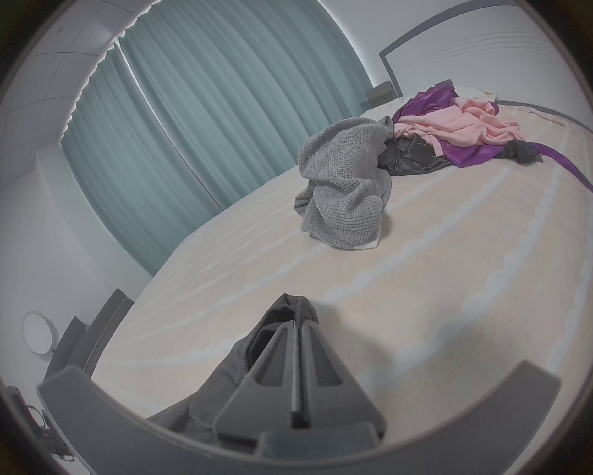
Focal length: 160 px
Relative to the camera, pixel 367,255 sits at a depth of 15.9 cm.
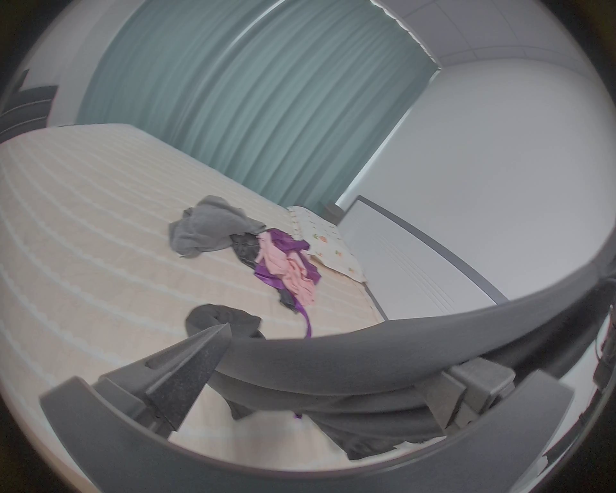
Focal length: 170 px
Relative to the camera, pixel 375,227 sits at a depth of 106.2 cm.
